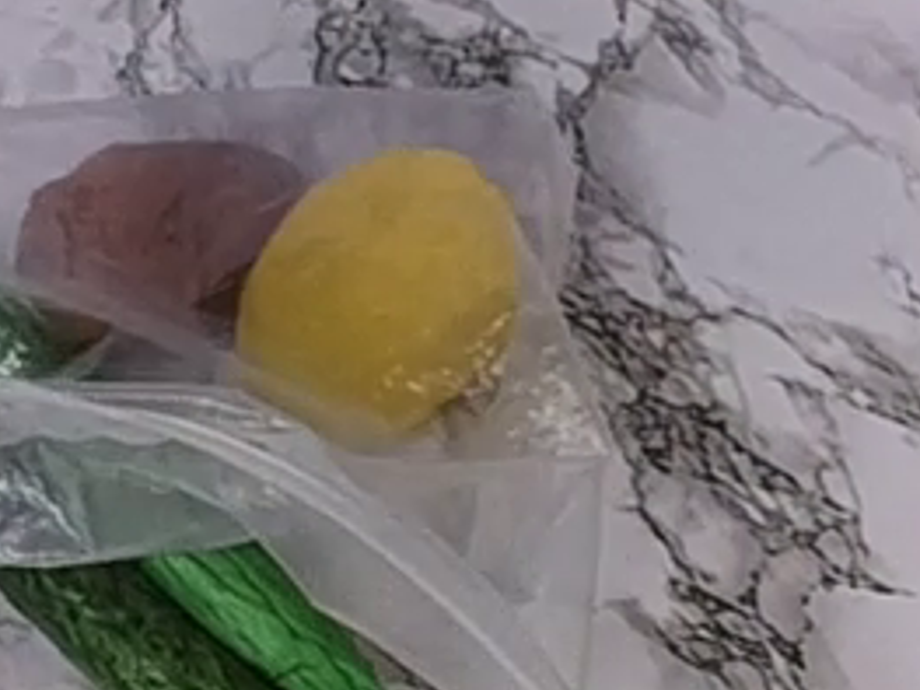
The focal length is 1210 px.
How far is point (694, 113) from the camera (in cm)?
40.3
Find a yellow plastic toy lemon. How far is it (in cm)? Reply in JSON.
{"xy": [379, 292], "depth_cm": 29.0}
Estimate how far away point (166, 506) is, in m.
0.178
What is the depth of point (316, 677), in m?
0.250
